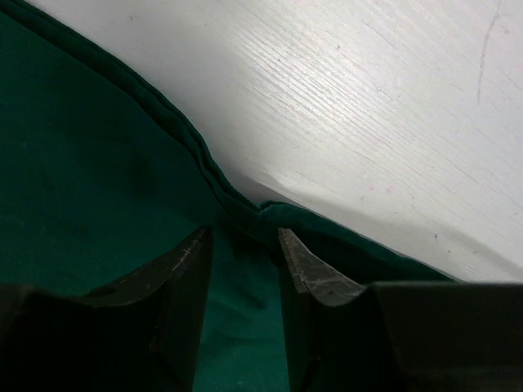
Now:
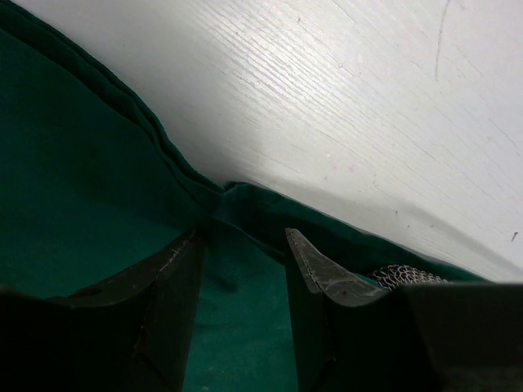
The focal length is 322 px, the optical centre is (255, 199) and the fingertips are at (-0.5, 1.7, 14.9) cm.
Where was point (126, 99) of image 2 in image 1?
[175, 120]
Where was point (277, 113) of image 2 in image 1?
[315, 135]
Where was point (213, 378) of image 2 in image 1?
[241, 391]
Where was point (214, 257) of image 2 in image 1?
[244, 274]
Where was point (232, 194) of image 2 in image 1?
[267, 213]
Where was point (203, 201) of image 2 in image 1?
[239, 219]
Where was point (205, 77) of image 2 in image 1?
[249, 101]
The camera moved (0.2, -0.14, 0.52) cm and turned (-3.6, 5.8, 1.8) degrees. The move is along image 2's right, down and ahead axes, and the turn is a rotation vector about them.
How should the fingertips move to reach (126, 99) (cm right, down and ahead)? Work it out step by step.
Match in image 1: (175, 120)
Lens distortion: small
Corrected for the turn = (175, 120) rotated by (3.6, -5.8, -1.8) degrees = (135, 98)
Parallax in x = 135 - 126 = 9 px, too small to triangulate
Depth ≈ 13.7 cm
Right of the camera = (x - centre x) * depth / focal length = (126 - 255) * 13.7 / 322 = -5.5 cm
Down from the camera = (y - centre y) * depth / focal length = (99 - 199) * 13.7 / 322 = -4.3 cm
From the fingertips = (right, down, depth) - fingertips = (-5.5, -4.3, 13.7) - (-0.5, 1.7, 14.9) = (-5.0, -6.0, -1.2) cm
Between the fingers? no
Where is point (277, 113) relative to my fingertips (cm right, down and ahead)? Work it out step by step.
Match in image 1: (315, 135)
Lens distortion: small
Corrected for the turn = (315, 135) rotated by (3.6, -5.8, -1.8) degrees = (280, 113)
Parallax in x = 280 - 277 = 3 px, too small to triangulate
Depth ≈ 15.6 cm
Right of the camera = (x - centre x) * depth / focal length = (277 - 255) * 15.6 / 322 = 1.1 cm
Down from the camera = (y - centre y) * depth / focal length = (113 - 199) * 15.6 / 322 = -4.2 cm
From the fingertips = (right, down, depth) - fingertips = (1.1, -4.2, 15.6) - (-0.5, 1.7, 14.9) = (1.6, -5.9, 0.7) cm
Between the fingers? no
